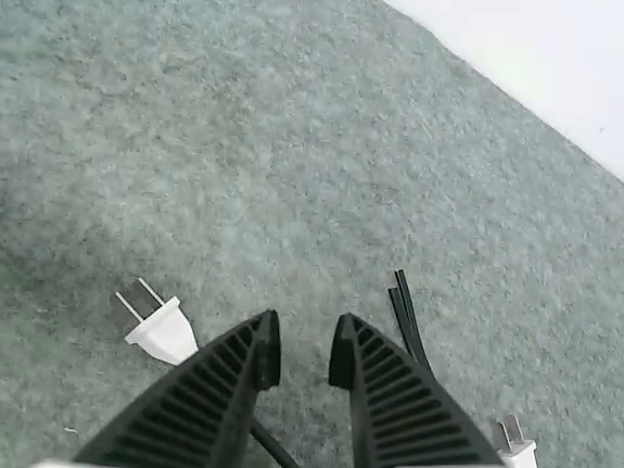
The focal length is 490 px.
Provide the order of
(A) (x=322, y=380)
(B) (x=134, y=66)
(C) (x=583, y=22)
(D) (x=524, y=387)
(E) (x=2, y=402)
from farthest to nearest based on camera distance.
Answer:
(C) (x=583, y=22) > (D) (x=524, y=387) > (B) (x=134, y=66) > (A) (x=322, y=380) > (E) (x=2, y=402)

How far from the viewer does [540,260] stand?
0.364 metres

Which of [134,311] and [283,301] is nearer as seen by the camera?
[134,311]

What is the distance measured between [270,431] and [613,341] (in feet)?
0.950

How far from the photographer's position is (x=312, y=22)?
0.355 meters

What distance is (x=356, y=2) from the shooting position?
396 millimetres

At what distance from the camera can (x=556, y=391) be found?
30.9 cm

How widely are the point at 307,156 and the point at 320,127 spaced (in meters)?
0.028

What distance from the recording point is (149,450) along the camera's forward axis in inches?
3.18

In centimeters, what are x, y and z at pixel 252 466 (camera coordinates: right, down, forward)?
(-2.4, 9.5, 20.1)

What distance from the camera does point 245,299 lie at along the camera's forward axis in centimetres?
23.2

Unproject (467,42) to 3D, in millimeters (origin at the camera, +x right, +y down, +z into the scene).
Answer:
(139, -171, 439)

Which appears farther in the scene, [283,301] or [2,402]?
[283,301]

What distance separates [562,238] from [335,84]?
0.727ft

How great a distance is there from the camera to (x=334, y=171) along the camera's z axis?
0.300m

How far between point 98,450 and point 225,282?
152mm

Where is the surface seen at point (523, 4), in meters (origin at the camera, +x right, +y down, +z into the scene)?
(0.177, -0.191, 0.407)

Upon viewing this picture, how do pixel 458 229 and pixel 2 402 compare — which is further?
pixel 458 229

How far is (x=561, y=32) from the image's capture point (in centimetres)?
41.5

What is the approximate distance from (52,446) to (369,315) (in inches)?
6.10

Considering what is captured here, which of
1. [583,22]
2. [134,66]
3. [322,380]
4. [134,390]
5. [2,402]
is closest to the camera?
[2,402]

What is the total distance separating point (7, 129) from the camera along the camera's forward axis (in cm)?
21.3

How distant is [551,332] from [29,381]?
309 millimetres
